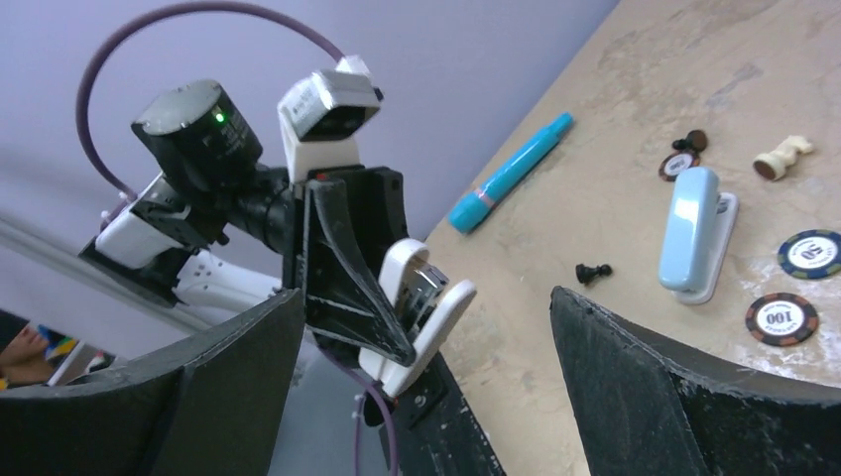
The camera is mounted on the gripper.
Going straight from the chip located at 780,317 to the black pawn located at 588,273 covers 16.4 cm.
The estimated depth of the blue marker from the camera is 65.0 cm.
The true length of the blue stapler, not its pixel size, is 10.7 cm.
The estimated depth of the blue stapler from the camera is 33.4 cm.
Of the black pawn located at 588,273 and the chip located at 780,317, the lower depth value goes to the chip.
